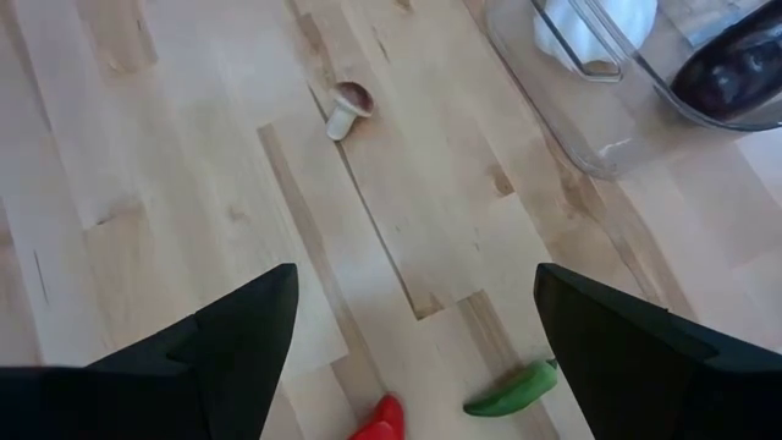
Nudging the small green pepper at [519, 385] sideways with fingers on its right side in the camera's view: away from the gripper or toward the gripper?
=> Toward the gripper.
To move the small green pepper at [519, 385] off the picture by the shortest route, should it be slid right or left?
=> Right.
